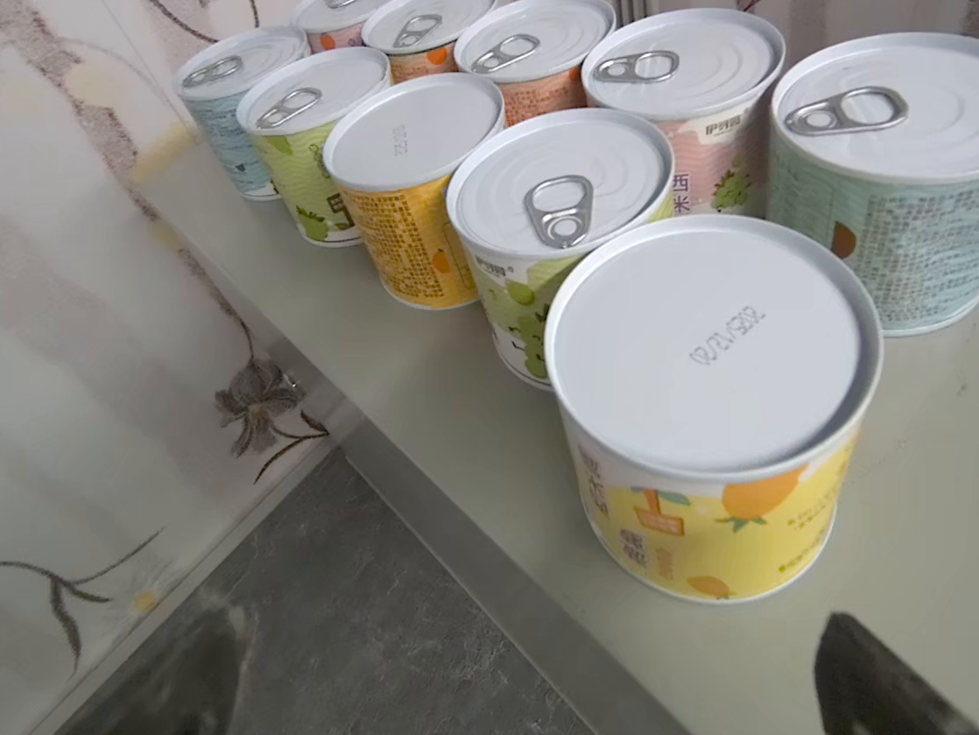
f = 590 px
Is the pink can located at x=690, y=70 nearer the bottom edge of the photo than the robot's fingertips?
no
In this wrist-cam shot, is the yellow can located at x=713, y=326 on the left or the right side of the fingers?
right
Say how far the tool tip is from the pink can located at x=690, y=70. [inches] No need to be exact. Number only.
8
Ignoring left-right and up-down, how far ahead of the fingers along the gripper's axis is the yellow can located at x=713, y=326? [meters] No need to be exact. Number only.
0.06
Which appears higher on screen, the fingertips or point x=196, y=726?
the fingertips
